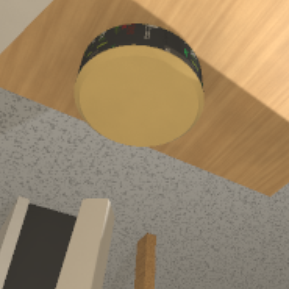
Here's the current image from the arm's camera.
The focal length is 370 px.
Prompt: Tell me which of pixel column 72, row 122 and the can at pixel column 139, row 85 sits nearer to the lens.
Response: The can at pixel column 139, row 85.

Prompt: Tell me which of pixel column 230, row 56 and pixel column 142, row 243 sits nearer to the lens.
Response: Pixel column 230, row 56.

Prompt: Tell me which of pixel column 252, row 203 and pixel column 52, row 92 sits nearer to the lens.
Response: Pixel column 52, row 92.

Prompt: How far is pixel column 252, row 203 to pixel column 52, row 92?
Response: 63.9 inches.

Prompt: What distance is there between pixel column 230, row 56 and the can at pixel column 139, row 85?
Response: 2.8 inches.

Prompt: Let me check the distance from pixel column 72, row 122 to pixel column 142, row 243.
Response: 33.2 inches.

